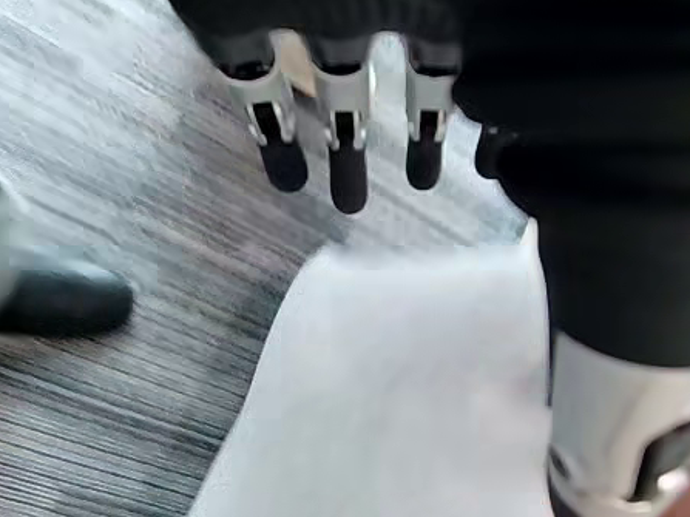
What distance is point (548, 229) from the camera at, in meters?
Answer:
About 0.06 m.
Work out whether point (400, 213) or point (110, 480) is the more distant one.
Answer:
Point (400, 213).
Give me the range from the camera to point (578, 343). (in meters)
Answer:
About 0.07 m.
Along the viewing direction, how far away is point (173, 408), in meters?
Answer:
About 0.51 m.
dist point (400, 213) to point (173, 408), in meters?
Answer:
About 0.36 m.
